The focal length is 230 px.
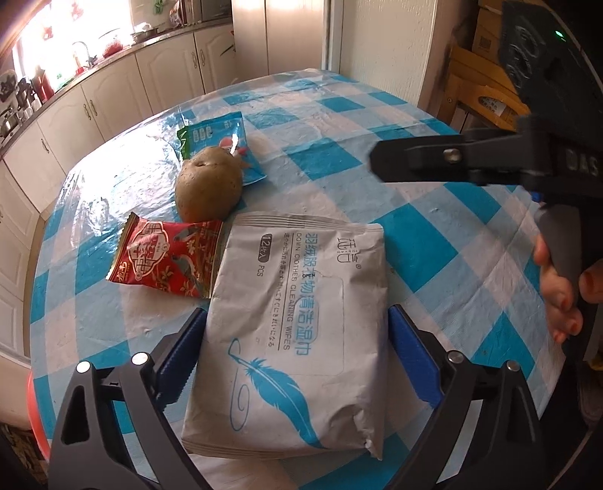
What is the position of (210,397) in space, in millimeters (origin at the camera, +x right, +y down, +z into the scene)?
(-39, 67, 81)

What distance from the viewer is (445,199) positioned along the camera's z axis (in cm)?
17.2

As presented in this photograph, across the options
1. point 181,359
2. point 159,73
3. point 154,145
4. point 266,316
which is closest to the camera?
point 181,359

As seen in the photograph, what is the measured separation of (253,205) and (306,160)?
0.070 metres

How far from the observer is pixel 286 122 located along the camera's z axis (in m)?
0.248

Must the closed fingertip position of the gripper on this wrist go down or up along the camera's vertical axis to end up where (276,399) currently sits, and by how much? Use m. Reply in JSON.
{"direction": "down", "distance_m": 0.028}

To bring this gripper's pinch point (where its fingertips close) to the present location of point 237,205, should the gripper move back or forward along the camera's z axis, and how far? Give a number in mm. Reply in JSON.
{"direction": "forward", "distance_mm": 34}

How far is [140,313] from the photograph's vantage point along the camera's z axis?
0.115 metres

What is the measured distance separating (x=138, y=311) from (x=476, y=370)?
176 millimetres

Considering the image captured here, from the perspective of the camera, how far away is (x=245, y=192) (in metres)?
0.173

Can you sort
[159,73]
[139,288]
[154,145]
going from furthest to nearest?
[159,73] > [154,145] > [139,288]

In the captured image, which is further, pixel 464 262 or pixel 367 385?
pixel 464 262

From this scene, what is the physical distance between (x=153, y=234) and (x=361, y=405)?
14.7 cm

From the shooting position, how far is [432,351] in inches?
2.80

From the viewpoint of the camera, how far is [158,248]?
12.1cm

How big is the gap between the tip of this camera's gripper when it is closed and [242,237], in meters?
0.051

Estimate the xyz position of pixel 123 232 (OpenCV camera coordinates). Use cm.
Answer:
(-12.3, -1.0, 12.8)

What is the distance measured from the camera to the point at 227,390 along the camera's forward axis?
0.273 ft

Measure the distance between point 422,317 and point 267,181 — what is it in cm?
14.9

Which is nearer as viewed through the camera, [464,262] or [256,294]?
[256,294]

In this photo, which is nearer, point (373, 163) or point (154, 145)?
point (373, 163)

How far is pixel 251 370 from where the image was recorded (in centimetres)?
8.9

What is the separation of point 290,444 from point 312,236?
0.108m

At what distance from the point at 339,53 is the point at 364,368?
1.841ft

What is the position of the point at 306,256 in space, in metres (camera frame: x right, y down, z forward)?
(0.004, 0.005, 0.125)

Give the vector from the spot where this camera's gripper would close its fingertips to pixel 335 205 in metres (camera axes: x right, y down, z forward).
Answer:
(0.027, -0.064, 0.034)

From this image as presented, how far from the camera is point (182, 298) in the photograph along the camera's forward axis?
123 millimetres
